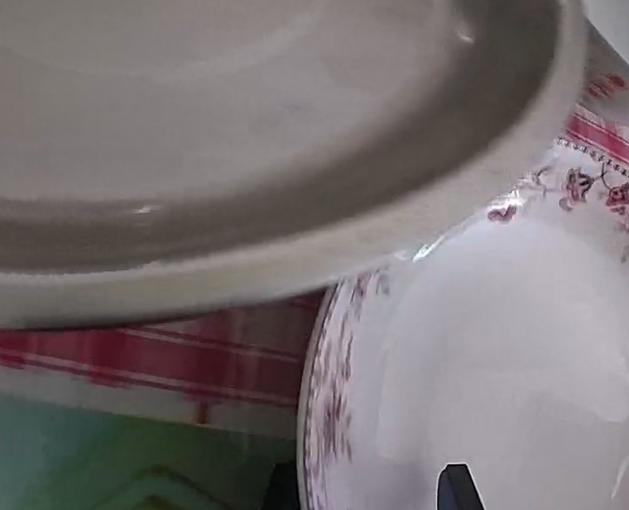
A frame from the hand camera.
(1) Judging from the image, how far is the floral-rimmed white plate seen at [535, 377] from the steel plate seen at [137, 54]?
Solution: 14.5 cm.
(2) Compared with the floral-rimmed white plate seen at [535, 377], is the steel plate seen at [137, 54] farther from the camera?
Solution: No.
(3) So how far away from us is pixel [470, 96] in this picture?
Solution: 11.9 cm.
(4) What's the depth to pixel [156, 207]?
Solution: 10.2 cm.
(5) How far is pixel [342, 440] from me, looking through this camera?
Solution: 11.2 cm.
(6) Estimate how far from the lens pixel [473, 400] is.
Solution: 13.5 cm.
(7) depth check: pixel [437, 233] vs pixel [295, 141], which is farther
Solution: Pixel [295, 141].
